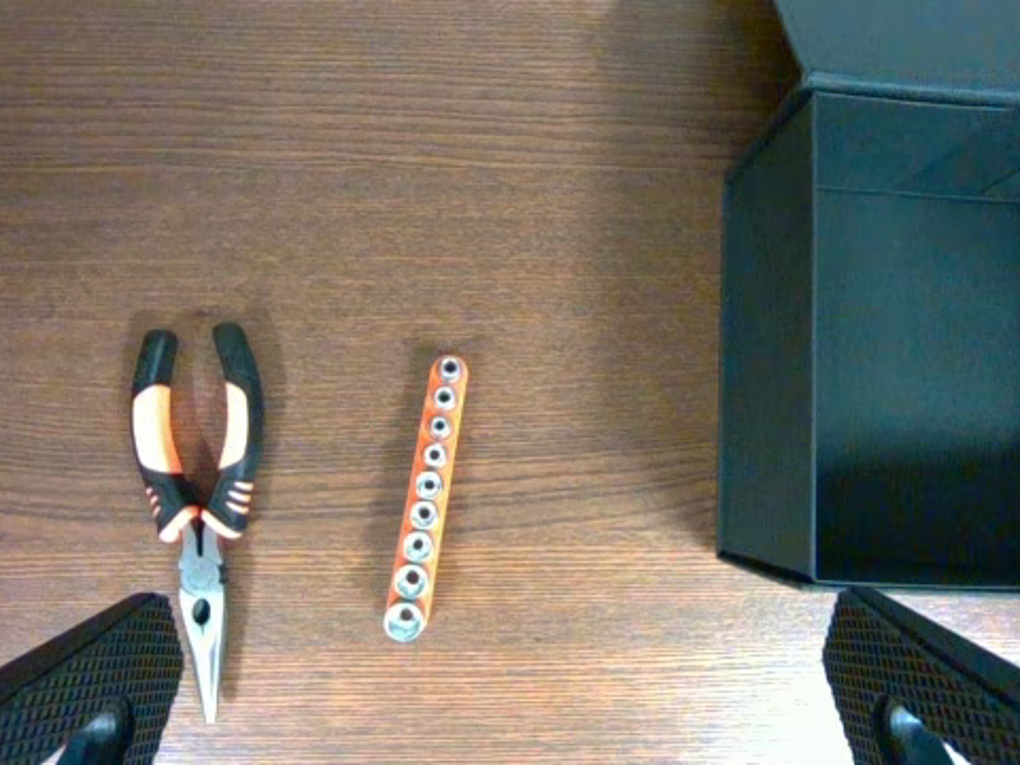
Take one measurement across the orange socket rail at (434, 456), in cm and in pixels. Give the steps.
Physical span ~ 12.1 cm
Opposite edges: (403, 641), (452, 356)
Span in pixels = sqrt((452 - 403)**2 + (641 - 356)**2) = 289 px
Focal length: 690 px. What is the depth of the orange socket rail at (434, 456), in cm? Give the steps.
Distance = focal length * physical span / span in pixels = 690 * 12.1 / 289 = 28.9 cm
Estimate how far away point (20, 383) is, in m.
0.306
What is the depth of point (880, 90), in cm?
25.4
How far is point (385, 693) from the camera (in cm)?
29.7
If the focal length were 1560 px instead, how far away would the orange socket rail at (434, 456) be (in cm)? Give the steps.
Distance = focal length * physical span / span in pixels = 1560 * 12.1 / 289 = 65.3 cm
